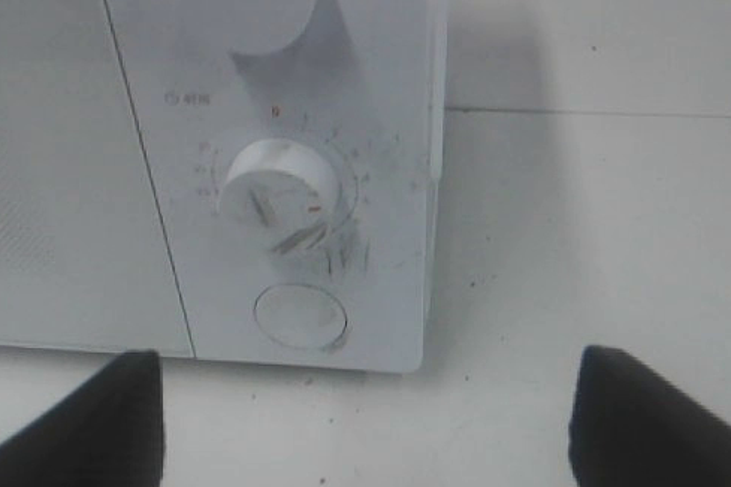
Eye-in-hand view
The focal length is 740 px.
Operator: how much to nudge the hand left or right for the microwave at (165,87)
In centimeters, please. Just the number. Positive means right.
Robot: -6
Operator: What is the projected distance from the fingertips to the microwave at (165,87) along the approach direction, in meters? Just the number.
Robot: 0.13
